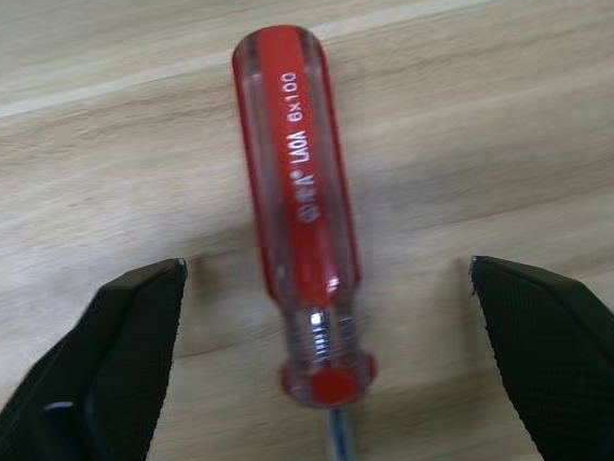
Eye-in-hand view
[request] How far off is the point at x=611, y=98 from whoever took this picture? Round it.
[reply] 12 centimetres
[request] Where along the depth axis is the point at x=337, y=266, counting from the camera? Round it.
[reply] 10 centimetres
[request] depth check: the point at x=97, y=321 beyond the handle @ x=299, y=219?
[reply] no
